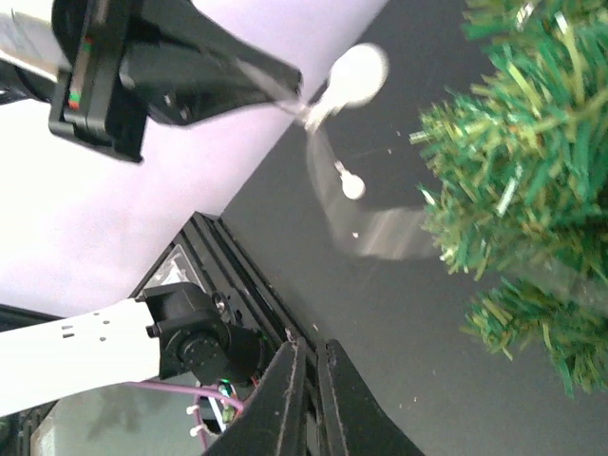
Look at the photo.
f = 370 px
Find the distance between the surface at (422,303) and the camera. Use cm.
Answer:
35.8
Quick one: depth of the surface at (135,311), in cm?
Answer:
34.0
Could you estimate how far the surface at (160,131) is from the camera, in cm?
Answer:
57.2
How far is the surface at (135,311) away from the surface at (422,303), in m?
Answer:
0.270
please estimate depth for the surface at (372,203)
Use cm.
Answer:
44.1
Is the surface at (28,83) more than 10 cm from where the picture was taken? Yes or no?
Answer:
yes
